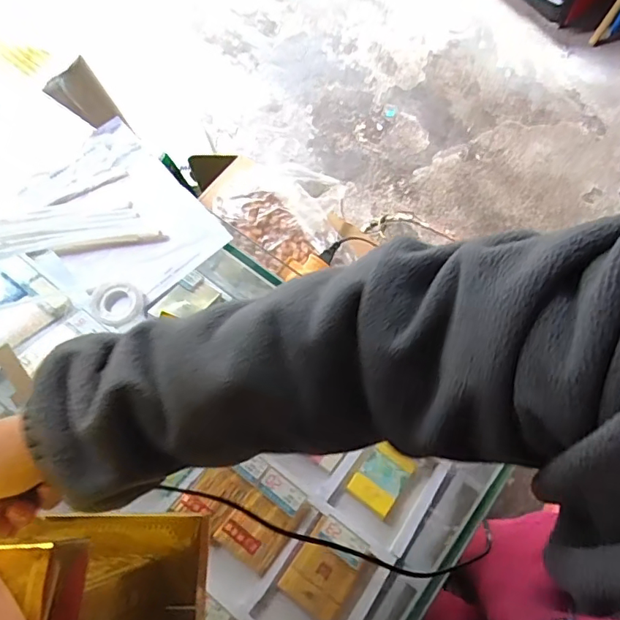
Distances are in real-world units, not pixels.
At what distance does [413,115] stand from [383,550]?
1329 millimetres

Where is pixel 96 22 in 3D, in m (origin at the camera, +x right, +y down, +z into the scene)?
(-0.822, -1.108, 1.979)

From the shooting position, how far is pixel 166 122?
68.75 inches

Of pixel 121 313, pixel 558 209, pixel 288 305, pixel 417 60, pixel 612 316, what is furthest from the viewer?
pixel 417 60

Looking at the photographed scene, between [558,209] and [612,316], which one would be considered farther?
[558,209]

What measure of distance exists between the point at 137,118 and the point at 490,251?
73.40 inches

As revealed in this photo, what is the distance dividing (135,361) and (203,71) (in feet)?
5.085

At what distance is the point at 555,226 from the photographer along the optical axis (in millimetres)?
1449

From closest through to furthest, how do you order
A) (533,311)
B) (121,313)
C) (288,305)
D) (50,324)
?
(533,311) < (288,305) < (121,313) < (50,324)

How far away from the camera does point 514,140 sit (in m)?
1.494

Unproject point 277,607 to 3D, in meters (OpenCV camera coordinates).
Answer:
(-0.033, 0.302, 0.516)

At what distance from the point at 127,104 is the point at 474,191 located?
1.330 metres

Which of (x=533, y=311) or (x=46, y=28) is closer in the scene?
(x=533, y=311)

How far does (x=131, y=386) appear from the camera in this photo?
0.295m

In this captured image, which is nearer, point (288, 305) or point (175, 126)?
point (288, 305)

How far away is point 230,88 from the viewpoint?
1.626 metres

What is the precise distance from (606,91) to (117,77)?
1745mm

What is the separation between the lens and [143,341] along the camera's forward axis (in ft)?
1.048

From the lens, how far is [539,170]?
147.7 centimetres

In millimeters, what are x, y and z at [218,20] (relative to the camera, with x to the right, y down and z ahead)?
(-294, -937, 1651)

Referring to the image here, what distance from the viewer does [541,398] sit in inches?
8.17

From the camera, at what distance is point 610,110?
4.855ft

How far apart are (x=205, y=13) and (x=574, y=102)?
1223mm
